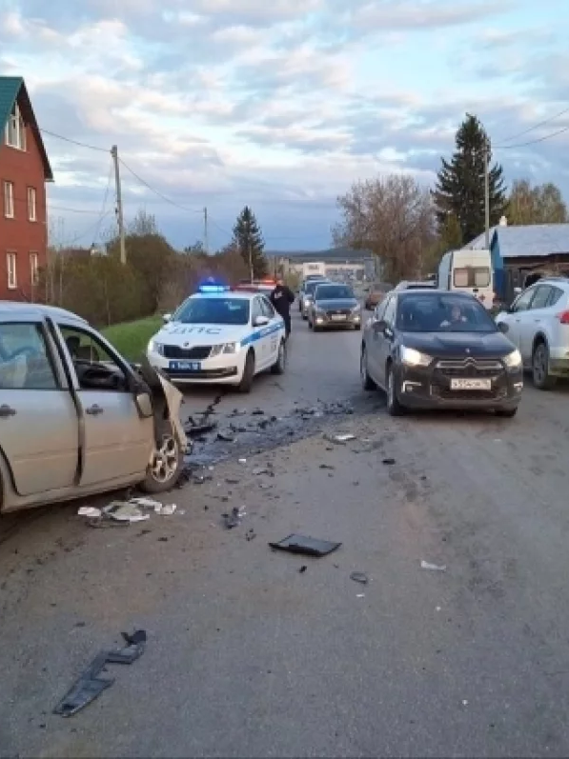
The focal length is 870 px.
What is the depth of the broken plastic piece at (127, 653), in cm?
414.8
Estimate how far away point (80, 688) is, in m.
3.801
